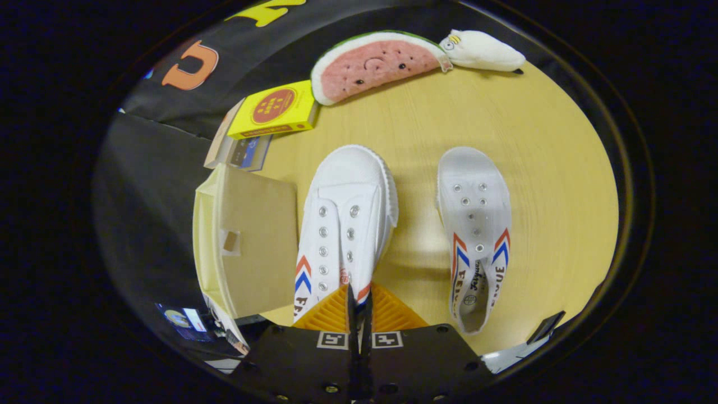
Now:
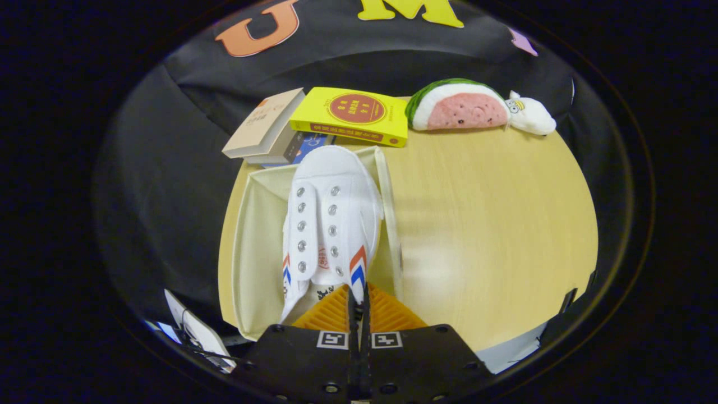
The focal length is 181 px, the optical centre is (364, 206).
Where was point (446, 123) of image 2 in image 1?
[342, 90]
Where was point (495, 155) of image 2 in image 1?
[418, 108]
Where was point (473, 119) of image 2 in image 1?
[373, 73]
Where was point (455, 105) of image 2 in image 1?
[340, 69]
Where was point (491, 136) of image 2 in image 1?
[420, 85]
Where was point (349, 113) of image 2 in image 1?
[265, 113]
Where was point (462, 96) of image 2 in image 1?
[344, 56]
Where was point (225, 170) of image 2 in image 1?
hidden
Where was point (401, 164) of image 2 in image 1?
[308, 147]
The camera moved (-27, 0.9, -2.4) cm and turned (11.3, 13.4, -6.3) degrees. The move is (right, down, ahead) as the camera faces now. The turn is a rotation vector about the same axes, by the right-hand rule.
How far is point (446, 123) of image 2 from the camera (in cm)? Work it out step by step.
In image 1: (342, 90)
Lens distortion: too large to triangulate
Estimated depth ≈ 33.9 cm
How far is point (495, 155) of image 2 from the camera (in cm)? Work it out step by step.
In image 1: (418, 108)
Lens distortion: too large to triangulate
Estimated depth ≈ 33.5 cm
